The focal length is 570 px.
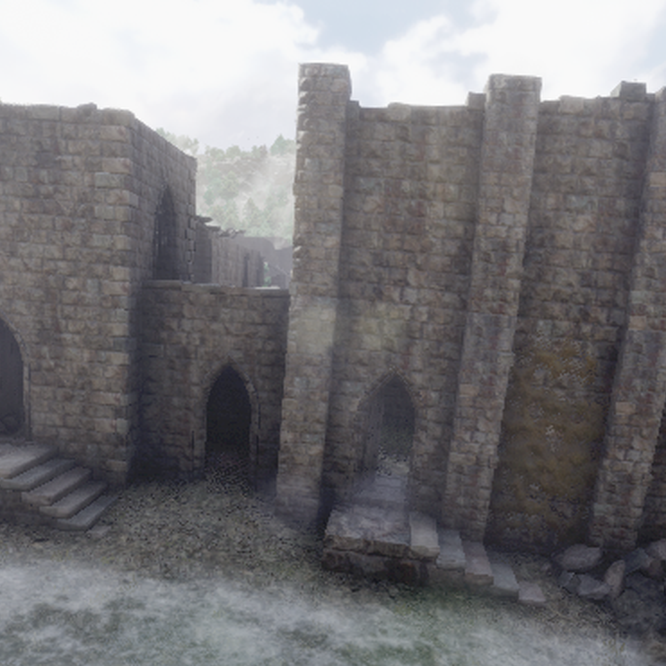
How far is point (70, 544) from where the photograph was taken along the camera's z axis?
14.7 metres

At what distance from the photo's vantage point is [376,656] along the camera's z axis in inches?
477

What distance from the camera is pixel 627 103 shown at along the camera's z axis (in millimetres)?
15587

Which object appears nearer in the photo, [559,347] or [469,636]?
[469,636]

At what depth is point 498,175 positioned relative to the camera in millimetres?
15675

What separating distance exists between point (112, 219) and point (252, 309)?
4.64 meters

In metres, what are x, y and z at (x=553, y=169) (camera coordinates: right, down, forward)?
(5.89, -4.25, 15.88)

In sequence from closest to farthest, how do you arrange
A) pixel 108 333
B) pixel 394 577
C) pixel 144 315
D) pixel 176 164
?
pixel 394 577 < pixel 108 333 < pixel 144 315 < pixel 176 164

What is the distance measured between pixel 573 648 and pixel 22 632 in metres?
12.6

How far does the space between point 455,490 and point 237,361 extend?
7.71 m

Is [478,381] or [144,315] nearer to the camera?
[478,381]

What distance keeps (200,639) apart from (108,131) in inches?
534

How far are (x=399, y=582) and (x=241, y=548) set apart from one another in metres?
4.44

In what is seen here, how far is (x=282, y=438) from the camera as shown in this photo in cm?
1672

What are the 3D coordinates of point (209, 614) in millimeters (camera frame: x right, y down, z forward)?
(-2930, 6684, 12892)

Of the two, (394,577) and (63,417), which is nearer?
(394,577)

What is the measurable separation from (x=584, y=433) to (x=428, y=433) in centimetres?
441

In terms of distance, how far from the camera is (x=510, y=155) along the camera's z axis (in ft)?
51.2

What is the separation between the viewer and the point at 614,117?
15643 mm

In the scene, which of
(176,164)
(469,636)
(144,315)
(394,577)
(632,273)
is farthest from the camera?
(176,164)

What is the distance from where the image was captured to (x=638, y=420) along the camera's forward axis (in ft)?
51.1

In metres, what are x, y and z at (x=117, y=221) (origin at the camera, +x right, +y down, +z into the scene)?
(-6.12, -3.06, 16.98)

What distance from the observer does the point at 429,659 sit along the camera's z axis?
12.2 meters
